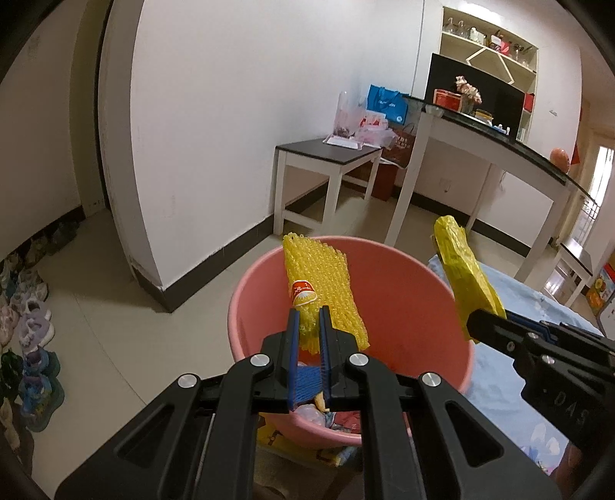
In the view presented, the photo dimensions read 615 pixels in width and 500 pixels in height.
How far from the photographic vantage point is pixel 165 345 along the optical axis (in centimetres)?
61.2

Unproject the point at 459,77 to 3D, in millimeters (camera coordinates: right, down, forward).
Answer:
(905, -1055, 902)

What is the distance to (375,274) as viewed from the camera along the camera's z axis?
0.276m

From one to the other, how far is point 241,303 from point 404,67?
6.565ft

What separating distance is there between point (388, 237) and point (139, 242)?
867mm

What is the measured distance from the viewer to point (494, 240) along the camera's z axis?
160.5cm

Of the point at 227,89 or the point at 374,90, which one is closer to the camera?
the point at 227,89

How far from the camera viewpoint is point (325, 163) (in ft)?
2.893

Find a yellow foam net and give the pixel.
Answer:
(323, 285)

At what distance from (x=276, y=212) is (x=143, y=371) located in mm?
893

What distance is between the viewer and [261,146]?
33.70 inches

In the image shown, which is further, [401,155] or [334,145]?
[401,155]

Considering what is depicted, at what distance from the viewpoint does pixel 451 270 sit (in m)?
0.135

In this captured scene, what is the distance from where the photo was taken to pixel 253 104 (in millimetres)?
697

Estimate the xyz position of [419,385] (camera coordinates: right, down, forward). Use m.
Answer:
(0.037, 0.045, 0.064)

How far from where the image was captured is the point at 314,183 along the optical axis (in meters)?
1.491

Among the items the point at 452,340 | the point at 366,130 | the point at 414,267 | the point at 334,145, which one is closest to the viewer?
the point at 452,340

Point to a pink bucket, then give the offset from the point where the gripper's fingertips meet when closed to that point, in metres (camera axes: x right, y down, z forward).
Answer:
(384,292), offset (0.093, 0.013, 0.144)

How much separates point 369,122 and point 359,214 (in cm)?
73.1
